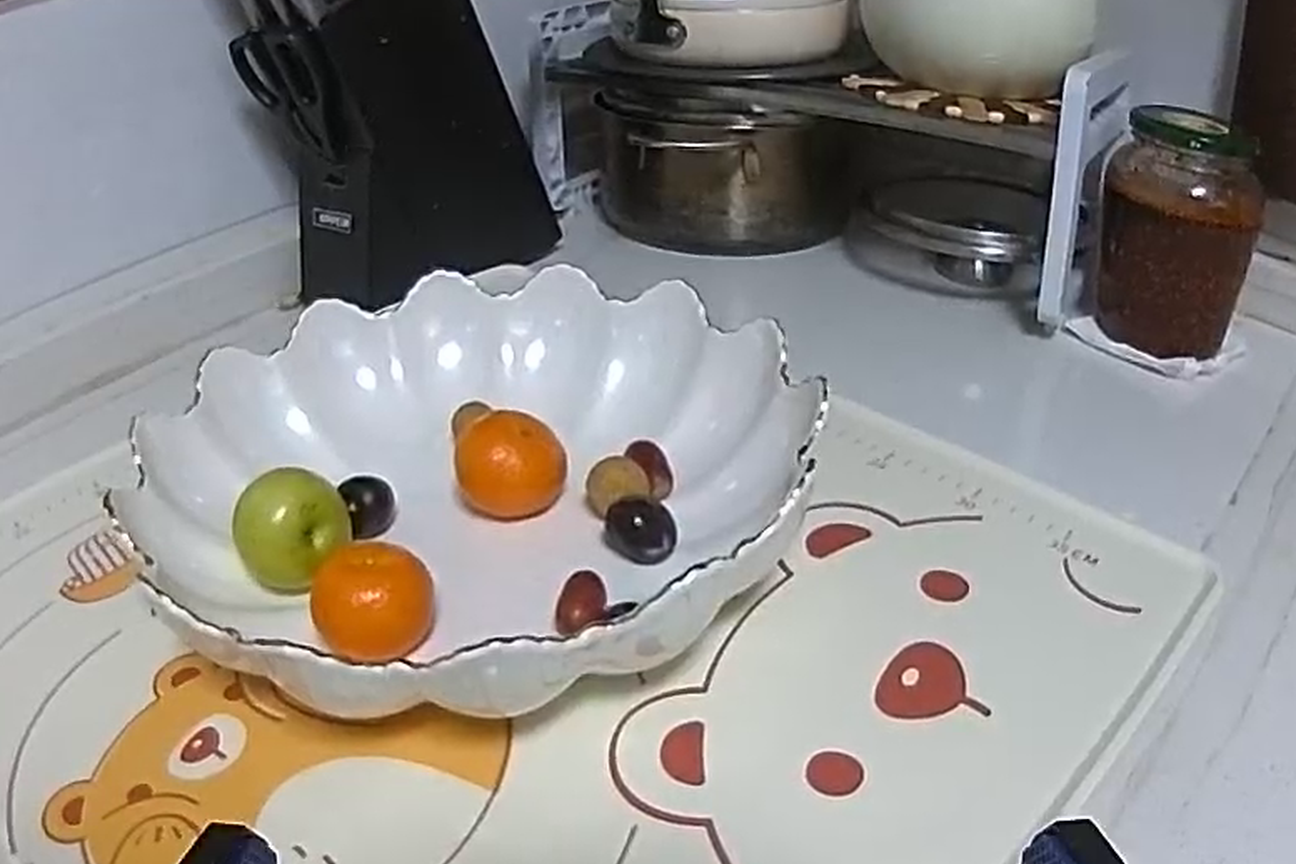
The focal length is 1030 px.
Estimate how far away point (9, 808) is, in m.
0.32
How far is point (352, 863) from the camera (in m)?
0.31
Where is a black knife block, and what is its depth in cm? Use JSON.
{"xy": [432, 184], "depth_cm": 60.6}
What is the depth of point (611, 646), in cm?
31.2
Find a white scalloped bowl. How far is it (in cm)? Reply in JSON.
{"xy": [359, 396], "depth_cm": 48.6}
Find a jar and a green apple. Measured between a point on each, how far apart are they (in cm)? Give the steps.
Jar: at (1183, 192), depth ≈ 51.2 cm
Green apple: at (294, 516), depth ≈ 38.0 cm
Gap in the image plane ≈ 48.5 cm
Depth gap = 51.2 - 38.0 = 13.2 cm
Total distance = √(gap in the image plane² + depth gap²) = √(48.5² + 13.2²) = 50.3 cm
